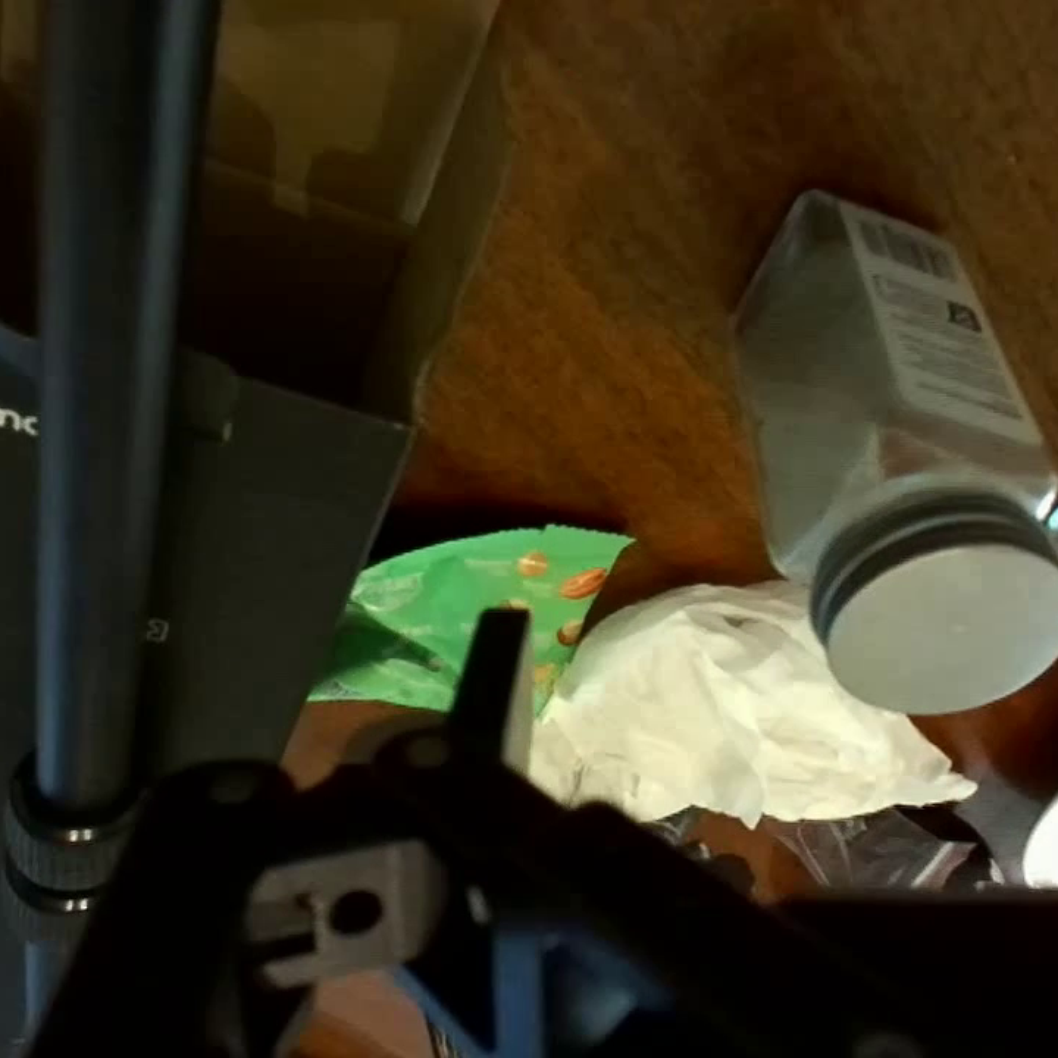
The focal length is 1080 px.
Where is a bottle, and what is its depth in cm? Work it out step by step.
Location: (902, 460)
Endpoints: (763, 504), (1021, 395)
Span in pixels = √((1021 - 763)² + (504 - 395)²) = 280 px
True span ≈ 5.2 cm
Distance from the camera = focal length · true span / span in pixels = 1080 · 5.2 / 280 = 20.1 cm
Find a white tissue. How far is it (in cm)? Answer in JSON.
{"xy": [700, 714], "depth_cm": 34.2}
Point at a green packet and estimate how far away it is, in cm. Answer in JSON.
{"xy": [537, 570], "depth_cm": 31.3}
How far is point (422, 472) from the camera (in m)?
0.296
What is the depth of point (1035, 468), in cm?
18.9
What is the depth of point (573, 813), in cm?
9.7
